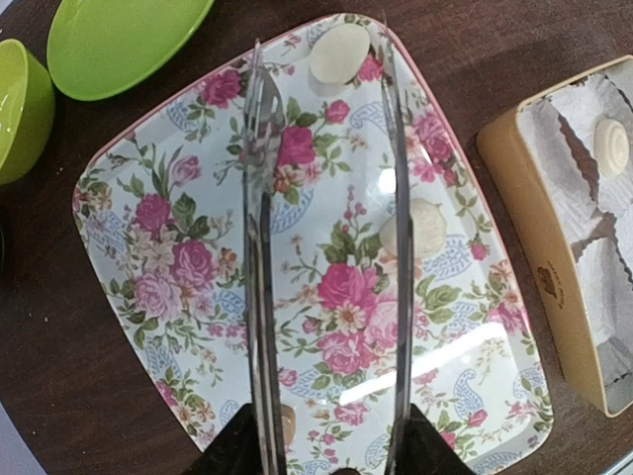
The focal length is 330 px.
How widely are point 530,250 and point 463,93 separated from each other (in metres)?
0.10

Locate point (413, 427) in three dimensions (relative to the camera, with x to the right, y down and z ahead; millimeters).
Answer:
(23, 47, 76)

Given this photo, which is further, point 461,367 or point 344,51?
point 461,367

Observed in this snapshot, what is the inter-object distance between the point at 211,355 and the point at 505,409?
190 mm

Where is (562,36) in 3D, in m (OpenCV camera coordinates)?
(0.164, -0.147, 0.158)

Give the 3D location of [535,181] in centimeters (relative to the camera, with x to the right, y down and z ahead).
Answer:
(9.4, -3.0, 12.7)

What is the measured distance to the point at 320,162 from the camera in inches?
6.74

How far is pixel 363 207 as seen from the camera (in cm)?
17.2

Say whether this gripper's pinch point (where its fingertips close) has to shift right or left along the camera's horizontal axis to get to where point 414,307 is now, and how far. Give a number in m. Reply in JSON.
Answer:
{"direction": "right", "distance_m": 0.047}

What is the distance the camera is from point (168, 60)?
17.7cm

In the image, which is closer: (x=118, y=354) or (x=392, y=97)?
(x=392, y=97)

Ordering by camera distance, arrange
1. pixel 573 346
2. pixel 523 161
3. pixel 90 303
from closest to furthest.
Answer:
pixel 523 161 → pixel 573 346 → pixel 90 303

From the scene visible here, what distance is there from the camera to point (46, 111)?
6.34 inches

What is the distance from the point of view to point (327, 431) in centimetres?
18.5

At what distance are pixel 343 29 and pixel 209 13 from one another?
9.7 cm

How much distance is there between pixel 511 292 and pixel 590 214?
0.08 meters

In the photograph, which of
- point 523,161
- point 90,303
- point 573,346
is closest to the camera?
point 523,161

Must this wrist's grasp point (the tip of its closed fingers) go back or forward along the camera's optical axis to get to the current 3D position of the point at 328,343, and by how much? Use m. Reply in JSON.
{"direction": "forward", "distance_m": 0.086}

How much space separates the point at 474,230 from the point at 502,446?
0.15 m

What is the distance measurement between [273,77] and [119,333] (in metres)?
0.19

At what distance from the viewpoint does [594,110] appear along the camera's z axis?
0.514 feet

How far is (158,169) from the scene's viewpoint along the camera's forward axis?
17.7cm

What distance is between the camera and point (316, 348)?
0.18 meters

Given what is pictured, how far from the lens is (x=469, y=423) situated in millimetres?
180

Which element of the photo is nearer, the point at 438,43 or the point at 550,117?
the point at 550,117

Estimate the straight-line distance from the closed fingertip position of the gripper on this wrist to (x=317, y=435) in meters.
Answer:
0.11

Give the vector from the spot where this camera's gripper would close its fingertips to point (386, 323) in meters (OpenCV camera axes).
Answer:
(0.032, -0.012, 0.083)
